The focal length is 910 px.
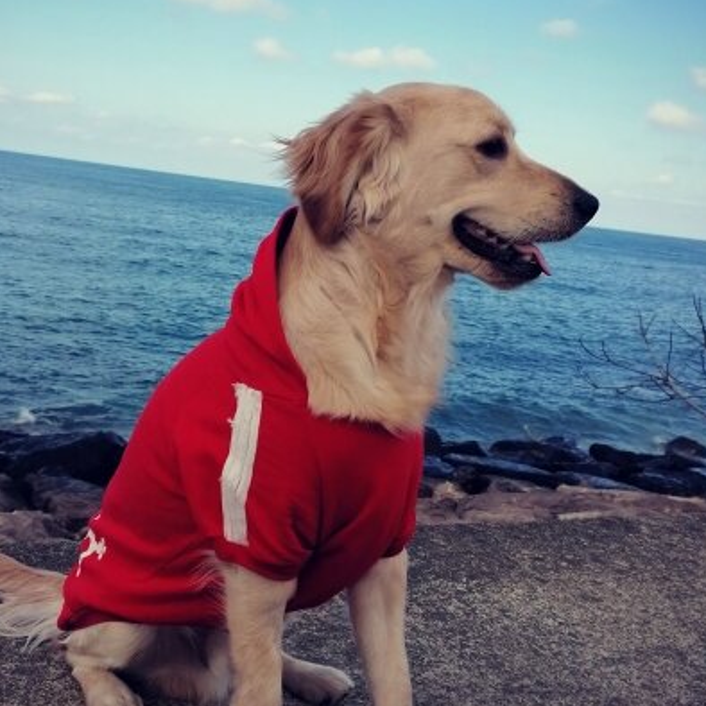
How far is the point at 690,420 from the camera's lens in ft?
57.0

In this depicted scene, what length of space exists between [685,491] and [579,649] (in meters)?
8.98

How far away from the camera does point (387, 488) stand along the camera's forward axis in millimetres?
2188

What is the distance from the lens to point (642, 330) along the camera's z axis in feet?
16.4

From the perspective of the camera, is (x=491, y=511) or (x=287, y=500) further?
(x=491, y=511)

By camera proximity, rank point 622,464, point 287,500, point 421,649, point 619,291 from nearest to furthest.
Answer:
point 287,500, point 421,649, point 622,464, point 619,291

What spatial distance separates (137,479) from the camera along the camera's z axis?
2.46m

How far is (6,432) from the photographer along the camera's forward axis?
10.4 m

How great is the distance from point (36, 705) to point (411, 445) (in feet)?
4.23

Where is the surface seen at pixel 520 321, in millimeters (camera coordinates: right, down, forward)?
(5193, -964, 28825)

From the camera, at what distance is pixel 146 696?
265 cm

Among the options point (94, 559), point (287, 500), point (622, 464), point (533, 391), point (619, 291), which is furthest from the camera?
point (619, 291)

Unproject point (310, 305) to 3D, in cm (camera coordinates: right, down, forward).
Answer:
(-11, -12, 230)

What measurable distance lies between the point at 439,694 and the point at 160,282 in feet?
89.1

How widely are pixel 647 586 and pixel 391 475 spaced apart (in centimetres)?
211

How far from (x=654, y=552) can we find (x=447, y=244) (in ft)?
7.77

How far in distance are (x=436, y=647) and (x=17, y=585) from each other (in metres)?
1.43

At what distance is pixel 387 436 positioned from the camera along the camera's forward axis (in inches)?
87.1

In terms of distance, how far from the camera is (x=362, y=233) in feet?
7.85

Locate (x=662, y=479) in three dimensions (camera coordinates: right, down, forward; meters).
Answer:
(3.89, 1.60, 11.73)

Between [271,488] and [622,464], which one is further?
[622,464]

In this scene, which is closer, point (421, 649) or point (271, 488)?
point (271, 488)

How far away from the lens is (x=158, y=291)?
87.3 feet
